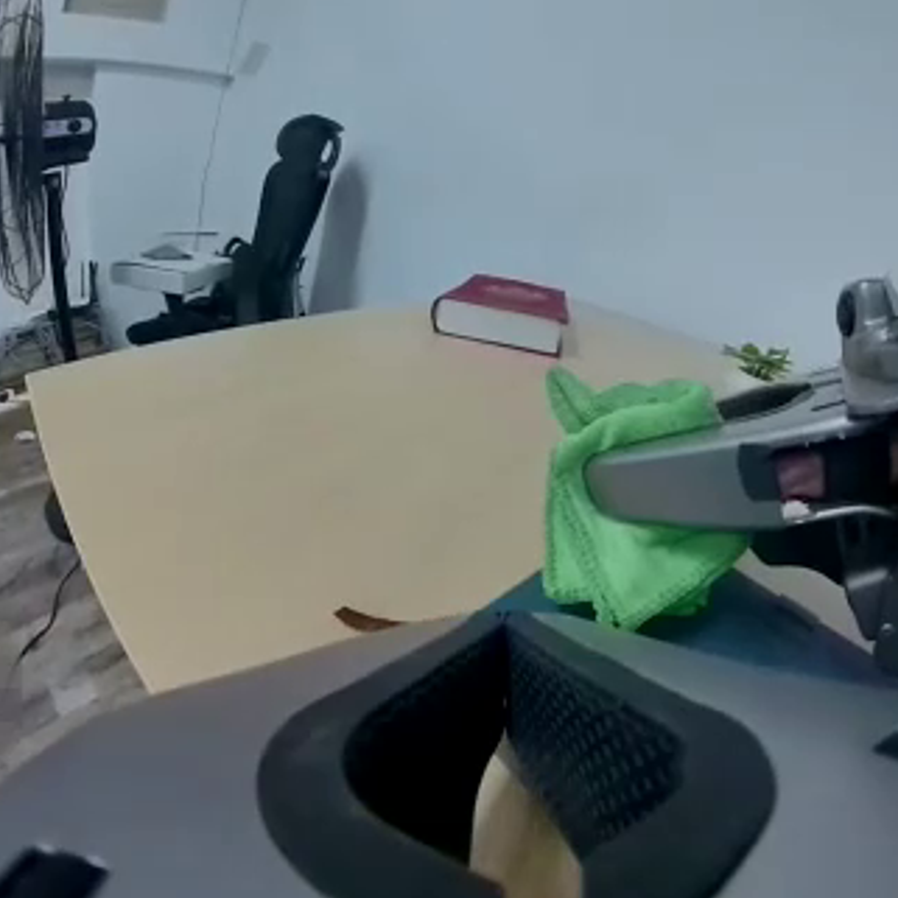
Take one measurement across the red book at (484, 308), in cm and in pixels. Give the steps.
Actual size ≈ 16.5 cm
Opposite edges: (439, 299), (566, 324)
Size in the image = √((566 − 439)² + (324 − 299)²) = 129 px
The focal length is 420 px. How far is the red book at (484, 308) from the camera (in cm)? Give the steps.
Distance = focal length × actual size ÷ size in the image = 420 × 16.5 ÷ 129 = 53.7 cm
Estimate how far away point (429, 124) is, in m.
1.214
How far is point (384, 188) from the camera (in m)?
1.373
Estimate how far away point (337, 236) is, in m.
1.553
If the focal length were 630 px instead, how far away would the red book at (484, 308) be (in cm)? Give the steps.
Distance = focal length × actual size ÷ size in the image = 630 × 16.5 ÷ 129 = 80.6 cm
